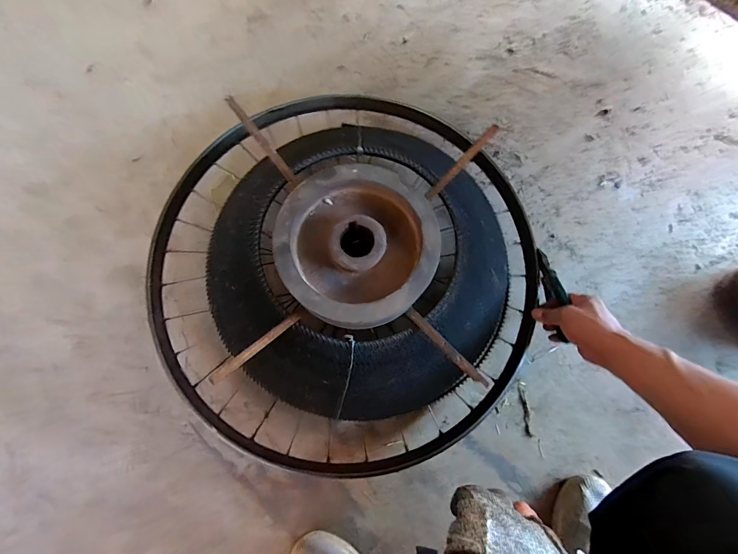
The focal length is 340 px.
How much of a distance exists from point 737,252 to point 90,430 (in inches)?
47.22

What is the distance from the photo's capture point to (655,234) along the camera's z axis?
0.651 m

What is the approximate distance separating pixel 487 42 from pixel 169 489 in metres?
1.046

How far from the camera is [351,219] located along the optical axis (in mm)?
419

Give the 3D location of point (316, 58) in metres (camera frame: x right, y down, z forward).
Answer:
(-0.111, -0.459, 0.725)

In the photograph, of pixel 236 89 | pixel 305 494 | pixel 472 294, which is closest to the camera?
pixel 472 294

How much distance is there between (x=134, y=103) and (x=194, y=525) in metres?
0.788

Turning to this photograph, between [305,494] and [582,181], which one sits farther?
[582,181]

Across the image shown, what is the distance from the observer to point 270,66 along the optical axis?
726mm

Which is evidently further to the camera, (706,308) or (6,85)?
(6,85)

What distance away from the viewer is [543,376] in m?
0.597

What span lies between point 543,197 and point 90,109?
3.019 ft

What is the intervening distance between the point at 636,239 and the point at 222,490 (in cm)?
85.6

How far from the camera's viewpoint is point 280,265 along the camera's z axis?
388mm

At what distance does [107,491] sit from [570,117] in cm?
108.9

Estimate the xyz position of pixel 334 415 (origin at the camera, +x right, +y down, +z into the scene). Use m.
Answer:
(-0.051, 0.204, 0.506)

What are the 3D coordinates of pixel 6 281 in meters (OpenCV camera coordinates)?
(-0.637, 0.008, 0.605)

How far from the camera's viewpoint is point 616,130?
70.3cm

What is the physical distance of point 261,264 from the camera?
453 mm

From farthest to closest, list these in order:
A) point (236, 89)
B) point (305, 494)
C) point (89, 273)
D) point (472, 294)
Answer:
1. point (236, 89)
2. point (89, 273)
3. point (305, 494)
4. point (472, 294)

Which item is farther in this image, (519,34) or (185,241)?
(519,34)

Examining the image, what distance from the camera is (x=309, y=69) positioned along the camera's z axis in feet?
2.367

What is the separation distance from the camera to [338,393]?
0.481m
